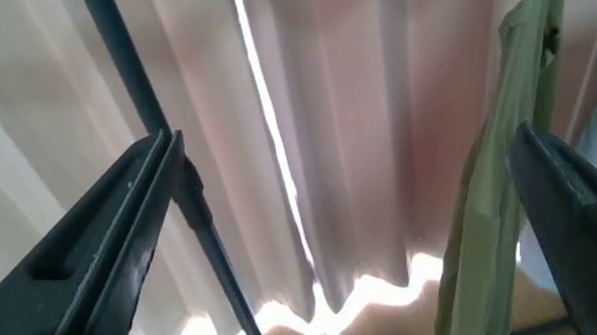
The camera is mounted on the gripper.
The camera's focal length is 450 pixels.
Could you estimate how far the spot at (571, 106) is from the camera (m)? Around 0.778 m
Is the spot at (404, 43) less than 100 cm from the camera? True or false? True
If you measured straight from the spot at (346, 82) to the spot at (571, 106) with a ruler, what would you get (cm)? Around 43.6 cm
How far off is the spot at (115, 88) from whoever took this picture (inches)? Around 23.2 in
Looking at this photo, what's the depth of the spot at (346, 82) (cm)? Around 64.3 cm
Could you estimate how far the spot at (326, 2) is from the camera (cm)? Around 55.9 cm
